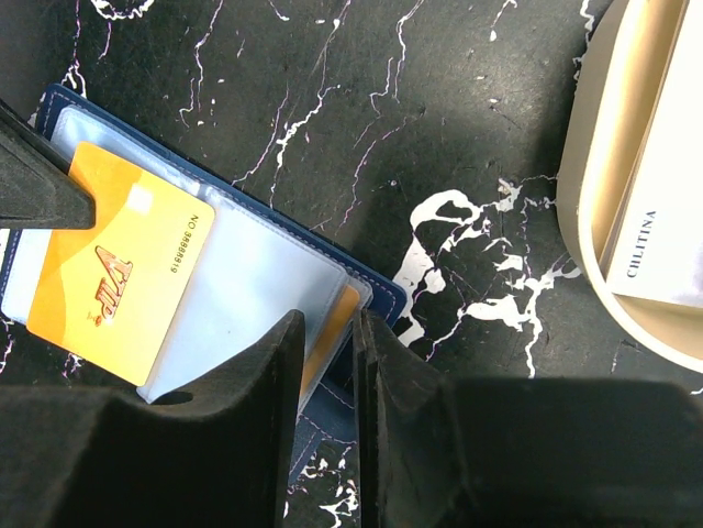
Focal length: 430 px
1. What depth would a depth sensor at the camera report for the flat orange credit card at column 115, row 275, in metres?
0.166 meters
2. How far does the camera sit from the point at column 671, row 224, in metres?
0.107 meters
3. For the log: distance between the flat orange credit card at column 115, row 275 and the point at column 221, row 153, in metres?
0.064 meters
